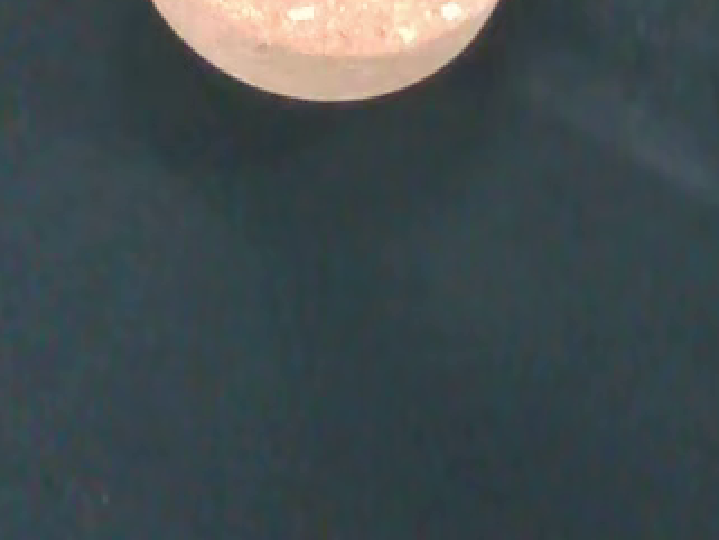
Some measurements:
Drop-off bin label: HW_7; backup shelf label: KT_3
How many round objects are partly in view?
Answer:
Just one.
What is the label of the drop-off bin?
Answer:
The drop-off bin is labelled HW_7.
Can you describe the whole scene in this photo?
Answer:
A round, pale object with a speckled pinkish-orange interior is partly visible at the top edge. It is cut off by the frame, so it isn't clear what it is. The rest of the view is a plain, dark blue-grey surface with a faint lighter streak on the right.
Kindly provide the distance between the surface at x=119, y=507 and the point near x=321, y=45. (Unit: metres)
Answer:
0.093
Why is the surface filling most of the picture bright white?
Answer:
It isn't bright white; it is a dark blue-grey.
